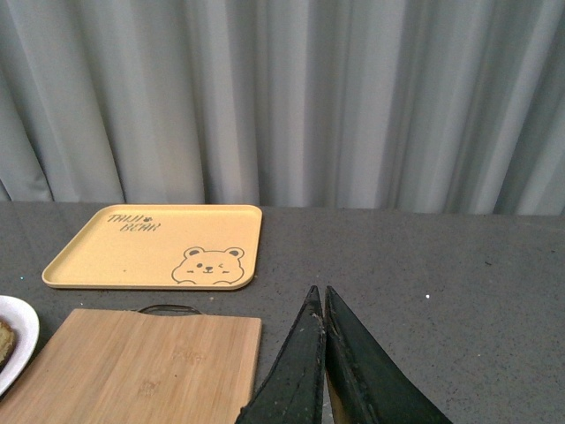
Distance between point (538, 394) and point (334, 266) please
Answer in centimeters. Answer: Straight line: 27.7 cm.
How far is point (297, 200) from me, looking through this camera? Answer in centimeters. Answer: I'd estimate 71.0 cm.
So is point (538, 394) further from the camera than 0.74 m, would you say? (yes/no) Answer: no
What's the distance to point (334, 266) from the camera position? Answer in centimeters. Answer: Roughly 53.6 cm.
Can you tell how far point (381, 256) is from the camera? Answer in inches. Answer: I'd estimate 21.9 in.
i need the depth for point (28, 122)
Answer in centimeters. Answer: Around 64.8 cm.
